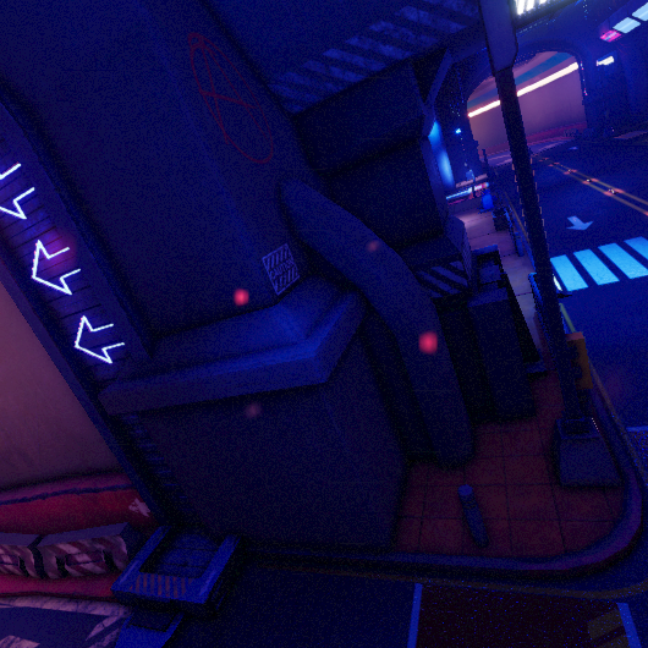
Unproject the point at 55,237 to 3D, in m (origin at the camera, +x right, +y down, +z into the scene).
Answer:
(-4.51, -1.45, 6.51)

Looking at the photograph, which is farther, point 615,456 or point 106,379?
point 106,379

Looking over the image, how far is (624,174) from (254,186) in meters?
27.9

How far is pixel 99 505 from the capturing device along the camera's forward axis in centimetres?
982

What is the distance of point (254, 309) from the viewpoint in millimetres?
5900

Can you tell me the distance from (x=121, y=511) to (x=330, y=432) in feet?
22.9

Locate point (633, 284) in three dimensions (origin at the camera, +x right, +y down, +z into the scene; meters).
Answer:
(9.38, -1.22, 11.90)

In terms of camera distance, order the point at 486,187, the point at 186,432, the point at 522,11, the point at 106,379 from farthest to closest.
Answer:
the point at 486,187 > the point at 106,379 > the point at 186,432 > the point at 522,11

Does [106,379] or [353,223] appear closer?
[353,223]

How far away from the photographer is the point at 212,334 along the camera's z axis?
6.17 metres

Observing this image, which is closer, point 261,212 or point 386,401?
point 261,212

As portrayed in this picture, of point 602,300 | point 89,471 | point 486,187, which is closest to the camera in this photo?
point 89,471

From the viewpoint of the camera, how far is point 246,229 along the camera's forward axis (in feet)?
17.8

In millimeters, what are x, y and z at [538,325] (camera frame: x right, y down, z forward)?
(6184, 40, 11345)

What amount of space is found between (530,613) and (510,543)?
0.89 metres

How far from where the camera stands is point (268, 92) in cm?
690

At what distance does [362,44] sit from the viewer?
6.29 metres

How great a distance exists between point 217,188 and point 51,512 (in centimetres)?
1045

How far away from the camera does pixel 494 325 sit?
299 inches

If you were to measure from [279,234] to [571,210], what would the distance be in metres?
21.2

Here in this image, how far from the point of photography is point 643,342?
9.31 m

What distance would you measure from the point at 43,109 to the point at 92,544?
853cm

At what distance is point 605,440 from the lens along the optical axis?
7.02m
